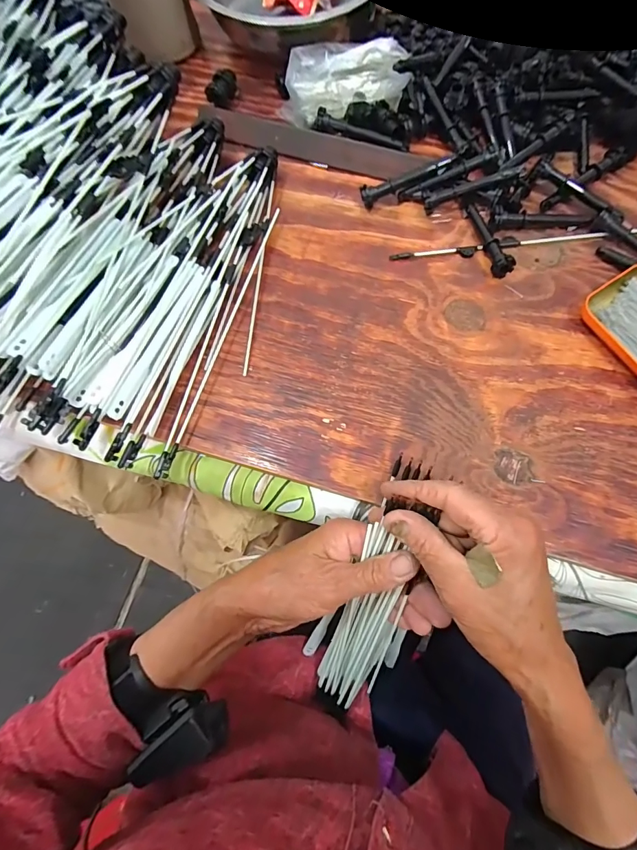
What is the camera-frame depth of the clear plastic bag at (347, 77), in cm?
41.0
